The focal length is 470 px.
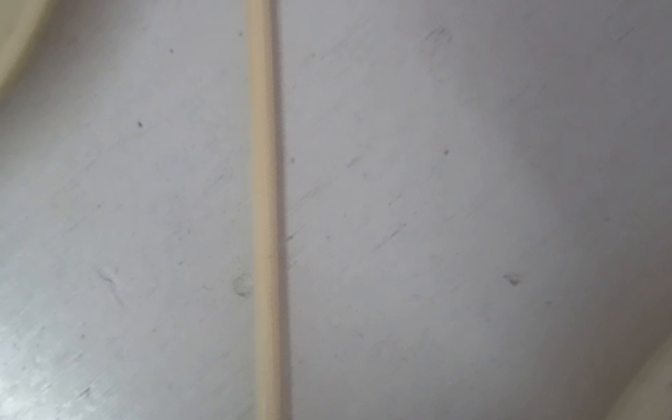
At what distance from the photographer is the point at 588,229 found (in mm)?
114

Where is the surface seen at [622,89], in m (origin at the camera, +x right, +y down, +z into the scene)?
(0.059, -0.023, 0.118)

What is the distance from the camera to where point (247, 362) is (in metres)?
0.095

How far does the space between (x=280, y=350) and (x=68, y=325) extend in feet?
0.148

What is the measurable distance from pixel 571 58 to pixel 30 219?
0.119m

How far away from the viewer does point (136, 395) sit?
89 mm

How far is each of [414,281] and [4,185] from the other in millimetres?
88

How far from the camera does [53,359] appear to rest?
0.281 ft

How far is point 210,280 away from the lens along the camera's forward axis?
0.309 ft

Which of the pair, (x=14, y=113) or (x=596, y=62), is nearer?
(x=14, y=113)

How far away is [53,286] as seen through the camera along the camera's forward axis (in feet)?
0.283

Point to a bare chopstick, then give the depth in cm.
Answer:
(267, 145), 9.7 cm

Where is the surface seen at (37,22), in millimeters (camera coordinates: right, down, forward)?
(-50, -30, 73)

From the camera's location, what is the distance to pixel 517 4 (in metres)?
0.114

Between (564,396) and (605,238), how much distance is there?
3.3 cm

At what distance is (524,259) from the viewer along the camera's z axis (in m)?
0.111

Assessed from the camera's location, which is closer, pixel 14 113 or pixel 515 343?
pixel 14 113
